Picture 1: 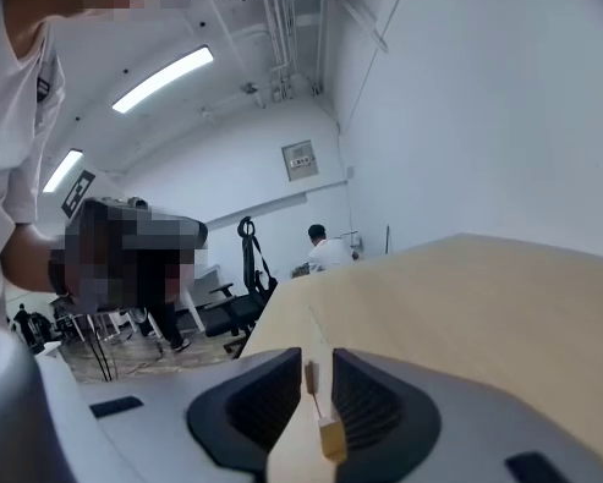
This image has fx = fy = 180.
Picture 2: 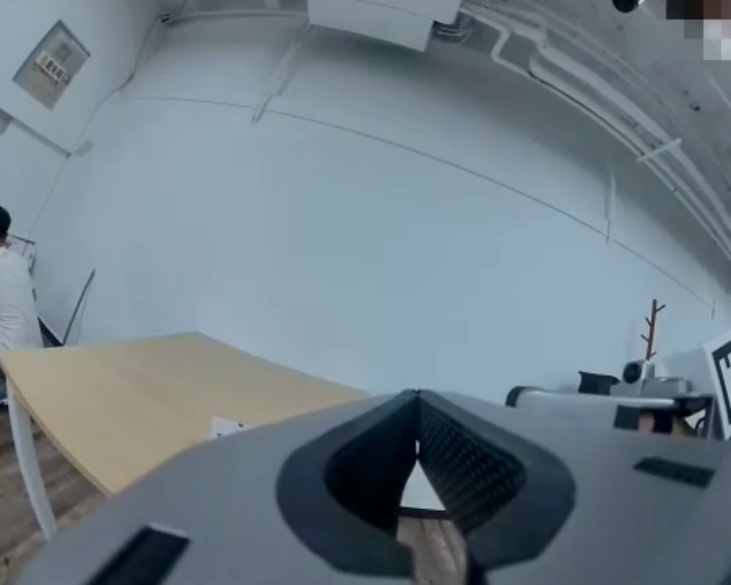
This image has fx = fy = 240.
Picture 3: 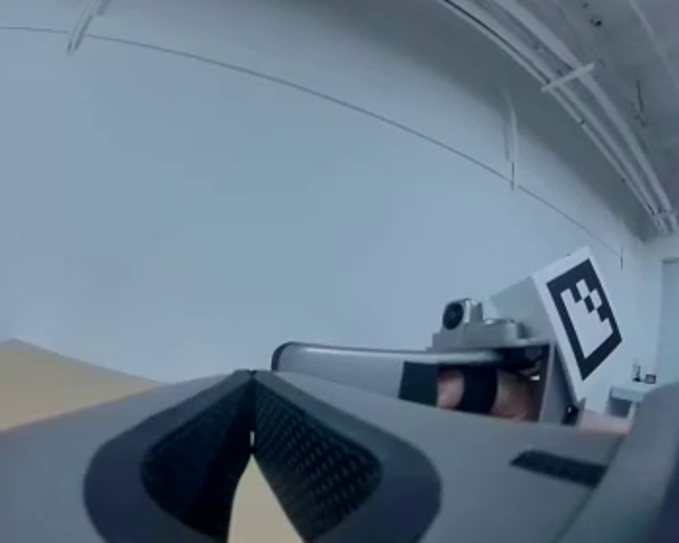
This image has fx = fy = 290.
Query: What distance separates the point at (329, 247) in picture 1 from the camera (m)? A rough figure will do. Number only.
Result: 1.8
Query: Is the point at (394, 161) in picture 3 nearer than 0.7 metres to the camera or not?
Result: No
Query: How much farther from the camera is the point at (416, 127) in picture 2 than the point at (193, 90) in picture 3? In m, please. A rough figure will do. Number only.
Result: 0.3
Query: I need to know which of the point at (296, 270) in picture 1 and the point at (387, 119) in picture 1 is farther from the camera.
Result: point at (296, 270) in picture 1
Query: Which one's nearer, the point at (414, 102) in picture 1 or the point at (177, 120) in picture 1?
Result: point at (414, 102) in picture 1
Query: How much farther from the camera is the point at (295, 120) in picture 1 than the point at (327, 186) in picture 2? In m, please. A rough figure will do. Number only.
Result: 1.3
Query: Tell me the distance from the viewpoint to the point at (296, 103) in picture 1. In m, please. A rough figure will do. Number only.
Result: 2.6
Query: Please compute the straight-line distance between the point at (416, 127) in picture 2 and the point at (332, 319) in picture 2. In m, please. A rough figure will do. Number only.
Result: 1.2
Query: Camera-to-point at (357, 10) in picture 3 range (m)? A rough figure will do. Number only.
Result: 1.3
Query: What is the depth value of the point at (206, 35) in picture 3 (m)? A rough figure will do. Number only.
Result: 1.0
